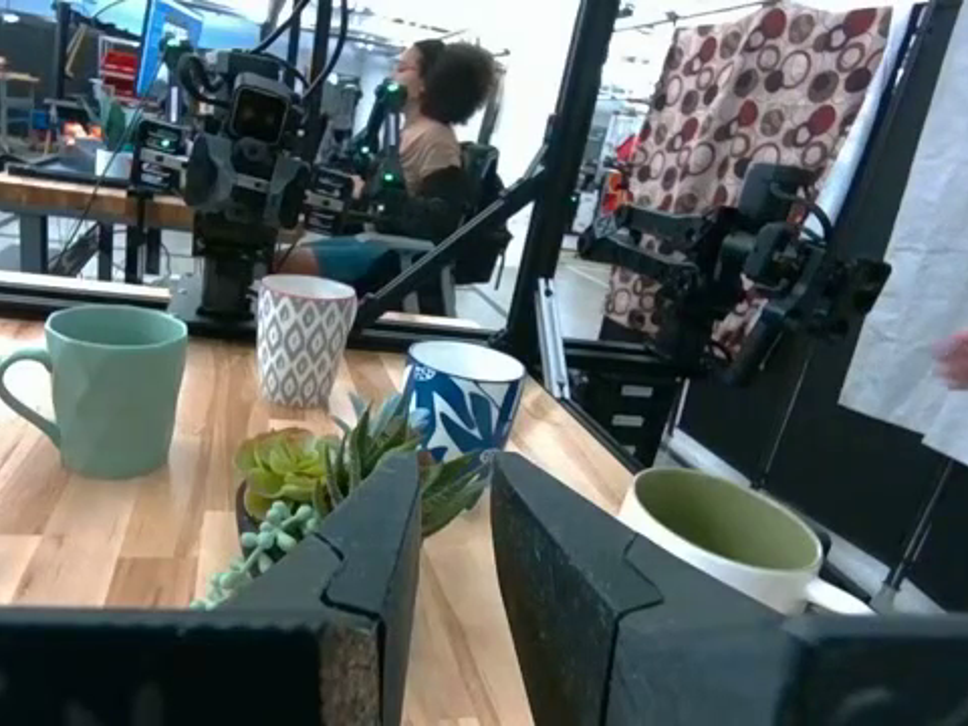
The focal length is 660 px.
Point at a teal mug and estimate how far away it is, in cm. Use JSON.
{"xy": [109, 355], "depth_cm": 39.8}
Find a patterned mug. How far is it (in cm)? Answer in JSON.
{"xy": [307, 305], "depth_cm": 55.3}
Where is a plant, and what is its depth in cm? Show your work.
Pixel: (281, 460)
Edges: (247, 480), (326, 463)
Size in pixels = √((326 - 247)² + (480 - 463)²) = 81 px
Real size ≈ 4.1 cm
Depth = focal length × real size / size in pixels = 660 × 4.1 / 81 = 33.4 cm
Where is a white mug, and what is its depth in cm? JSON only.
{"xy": [718, 525], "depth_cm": 37.6}
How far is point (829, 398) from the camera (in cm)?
224.4
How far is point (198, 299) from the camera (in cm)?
76.9
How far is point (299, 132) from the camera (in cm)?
59.6
